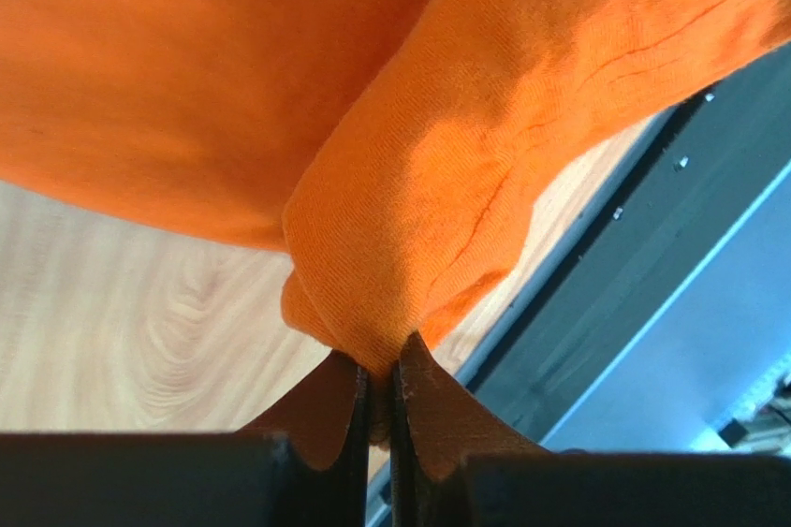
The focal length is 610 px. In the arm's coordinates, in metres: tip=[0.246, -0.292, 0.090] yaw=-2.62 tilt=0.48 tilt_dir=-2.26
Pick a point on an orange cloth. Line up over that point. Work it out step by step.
Orange cloth: at (170, 57)
Going straight down, the gripper lands at: (289, 172)
Error right in the image ≈ -0.028 m
Error up in the image ≈ 0.042 m
Image right, in the arm's axes = (cos(yaw), sin(yaw)) = (cos(-2.62), sin(-2.62)) = (-0.867, -0.498)
Image up, in the arm's axes = (-sin(yaw), cos(yaw)) = (0.498, -0.867)
Move = error right * image right + error up * image up = -0.028 * (-0.867, -0.498) + 0.042 * (0.498, -0.867) = (0.045, -0.022) m
Goal = tip + move = (0.246, -0.292) + (0.045, -0.022) = (0.291, -0.314) m
Length of the move = sqrt(0.045^2 + (-0.022)^2) = 0.050 m
Already lined up (within 0.02 m)? 0.050 >= 0.02, so no
